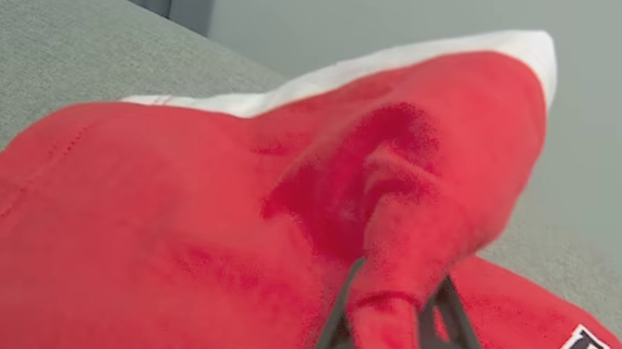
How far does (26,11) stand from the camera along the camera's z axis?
0.268 meters

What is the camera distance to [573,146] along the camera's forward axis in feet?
1.821

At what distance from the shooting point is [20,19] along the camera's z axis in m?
0.263

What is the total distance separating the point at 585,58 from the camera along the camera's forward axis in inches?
19.49

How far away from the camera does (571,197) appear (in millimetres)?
599

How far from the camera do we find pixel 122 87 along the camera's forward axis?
25.6 centimetres

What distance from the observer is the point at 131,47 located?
278mm

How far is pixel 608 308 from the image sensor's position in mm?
272

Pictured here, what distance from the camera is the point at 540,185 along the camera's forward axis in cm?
60.0
